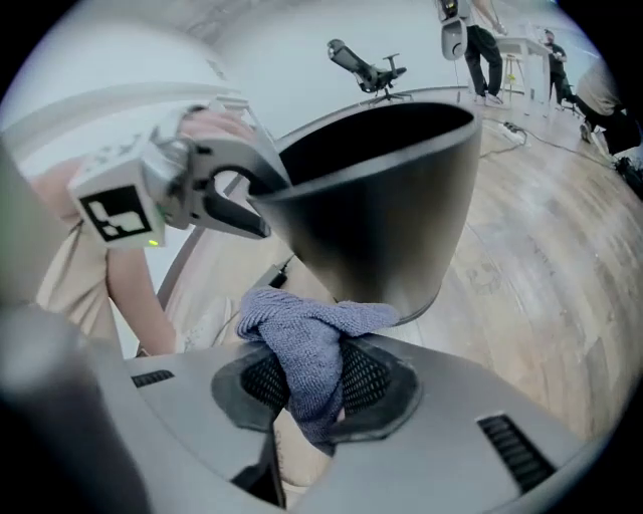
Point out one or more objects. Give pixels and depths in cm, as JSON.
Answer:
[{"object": "bunched blue-grey cloth", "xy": [312, 346], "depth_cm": 7.1}]

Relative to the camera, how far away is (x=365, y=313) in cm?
8.5

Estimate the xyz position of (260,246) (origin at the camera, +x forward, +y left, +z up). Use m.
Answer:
(0.535, 0.218, 0.029)

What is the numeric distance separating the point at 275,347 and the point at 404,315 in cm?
19.9

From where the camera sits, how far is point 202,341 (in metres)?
0.293

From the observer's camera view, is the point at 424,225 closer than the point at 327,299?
Yes

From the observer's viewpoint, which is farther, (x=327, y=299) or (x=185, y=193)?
(x=327, y=299)

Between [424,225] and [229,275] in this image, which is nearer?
[424,225]

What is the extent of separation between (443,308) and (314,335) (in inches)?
9.85

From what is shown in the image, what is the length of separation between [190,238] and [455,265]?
1442 mm

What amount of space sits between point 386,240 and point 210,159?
140 mm

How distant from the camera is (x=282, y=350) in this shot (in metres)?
0.068

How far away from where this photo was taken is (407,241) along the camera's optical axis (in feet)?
0.306

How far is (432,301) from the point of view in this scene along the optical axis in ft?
0.700

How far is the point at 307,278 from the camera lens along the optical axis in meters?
0.367

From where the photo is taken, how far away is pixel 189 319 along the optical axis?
0.485 meters

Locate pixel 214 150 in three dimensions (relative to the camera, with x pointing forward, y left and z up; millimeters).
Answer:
(85, 78, 77)

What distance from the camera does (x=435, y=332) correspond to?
0.191 m
